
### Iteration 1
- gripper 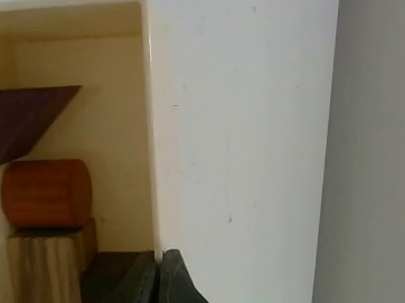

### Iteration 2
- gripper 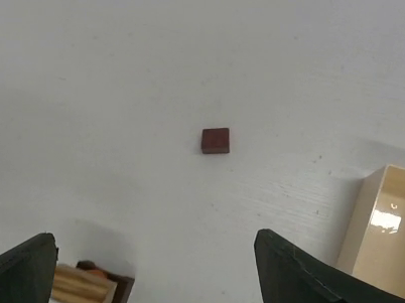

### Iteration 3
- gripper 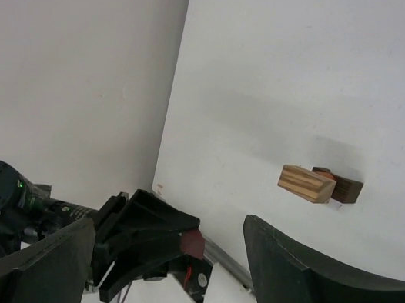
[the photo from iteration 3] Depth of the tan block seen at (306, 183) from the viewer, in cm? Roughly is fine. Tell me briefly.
It's roughly 36 cm from the lens.
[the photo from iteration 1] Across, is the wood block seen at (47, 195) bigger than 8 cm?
no
